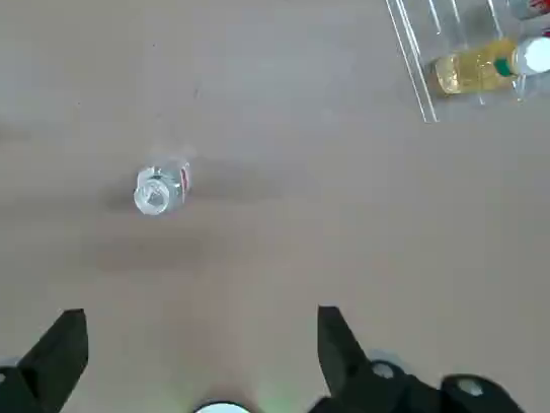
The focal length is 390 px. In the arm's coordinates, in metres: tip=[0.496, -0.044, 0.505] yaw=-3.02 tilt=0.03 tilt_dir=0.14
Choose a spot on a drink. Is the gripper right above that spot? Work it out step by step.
Drink: at (161, 188)
Going straight down, the gripper lands at: (230, 169)
Gap right in the image ≈ -0.080 m
Gap up in the image ≈ 0.001 m
Image right, in the arm's axes = (cos(yaw), sin(yaw)) = (cos(-3.02), sin(-3.02)) = (-0.993, -0.121)
Image up, in the arm's axes = (-sin(yaw), cos(yaw)) = (0.121, -0.993)
Move = gap right · image right + gap up · image up = -0.080 · (-0.993, -0.121) + 0.001 · (0.121, -0.993) = (0.080, 0.009) m
Goal = tip + move = (0.496, -0.044) + (0.080, 0.009) = (0.576, -0.035) m
Distance to move = √(0.080² + 0.009²) = 0.081 m
Lined up (within 0.02 m)? 0.081 ≥ 0.02, so no
